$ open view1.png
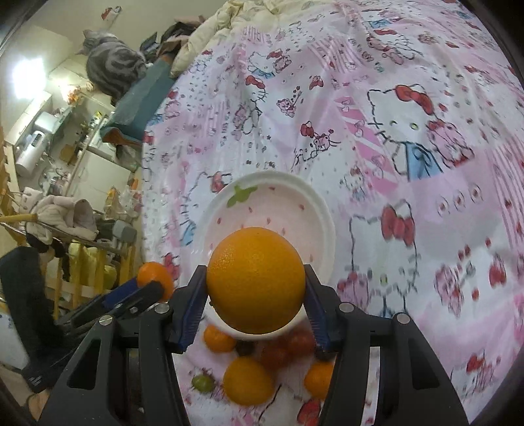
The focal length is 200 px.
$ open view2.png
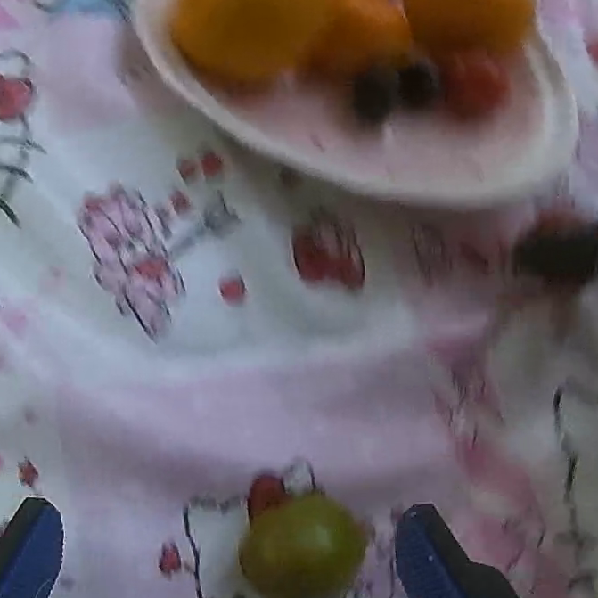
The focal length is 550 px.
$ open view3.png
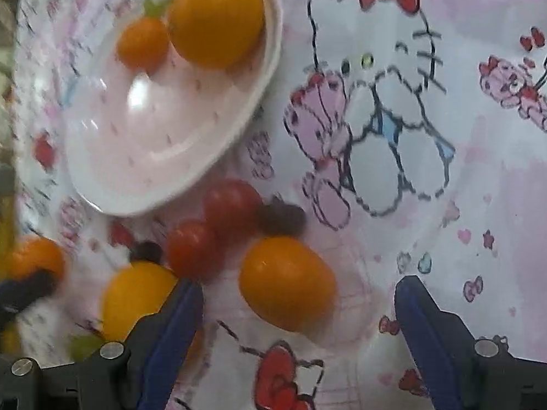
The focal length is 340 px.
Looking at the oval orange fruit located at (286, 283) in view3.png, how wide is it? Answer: approximately 0.044 m
